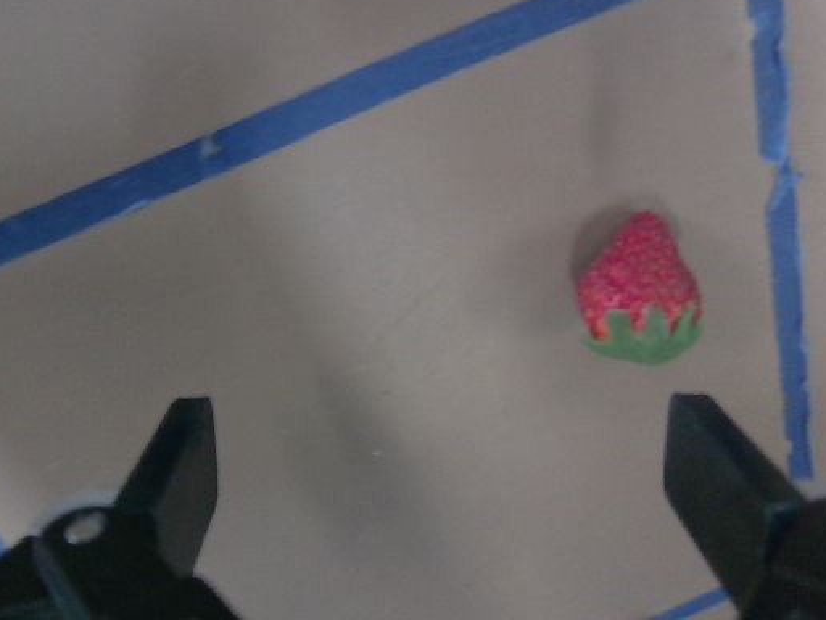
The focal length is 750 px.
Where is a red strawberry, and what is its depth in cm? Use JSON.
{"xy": [638, 293], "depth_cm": 18.5}
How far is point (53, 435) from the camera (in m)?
0.192
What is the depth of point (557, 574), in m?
0.257
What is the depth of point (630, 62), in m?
0.185
